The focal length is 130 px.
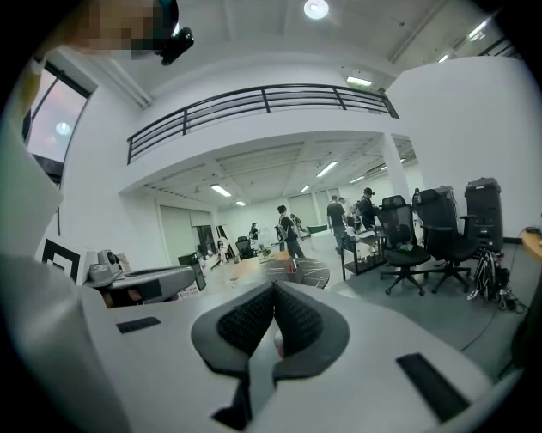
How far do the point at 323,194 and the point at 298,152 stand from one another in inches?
99.60

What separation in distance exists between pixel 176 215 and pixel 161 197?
2.686 ft

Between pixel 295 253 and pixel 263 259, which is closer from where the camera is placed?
pixel 263 259

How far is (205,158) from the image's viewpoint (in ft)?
5.79

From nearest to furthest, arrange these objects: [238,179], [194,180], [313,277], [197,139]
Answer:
[313,277]
[197,139]
[194,180]
[238,179]

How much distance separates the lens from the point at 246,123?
5.320 feet

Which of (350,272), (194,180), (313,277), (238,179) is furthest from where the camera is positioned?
(238,179)

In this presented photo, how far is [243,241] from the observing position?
400.9 centimetres

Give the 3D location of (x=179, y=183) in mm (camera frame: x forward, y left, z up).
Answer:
(2730, 2223, 801)

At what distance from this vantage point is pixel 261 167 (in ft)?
10.05

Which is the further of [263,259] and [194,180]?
[194,180]

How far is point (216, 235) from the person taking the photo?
4.81 m

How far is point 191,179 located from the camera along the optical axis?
2766 mm

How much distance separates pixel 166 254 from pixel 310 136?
12.891 ft

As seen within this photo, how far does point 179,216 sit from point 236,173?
7.812ft

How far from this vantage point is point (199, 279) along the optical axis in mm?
3016

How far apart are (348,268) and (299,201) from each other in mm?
3179

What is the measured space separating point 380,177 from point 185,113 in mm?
5734

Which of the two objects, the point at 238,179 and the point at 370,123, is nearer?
the point at 370,123

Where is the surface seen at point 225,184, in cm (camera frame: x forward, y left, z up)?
(351.2, 128.7, 91.0)

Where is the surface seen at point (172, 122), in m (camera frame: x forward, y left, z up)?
(1.745, 1.820, 1.725)

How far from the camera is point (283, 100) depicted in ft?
5.88

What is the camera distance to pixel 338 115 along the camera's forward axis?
5.384ft
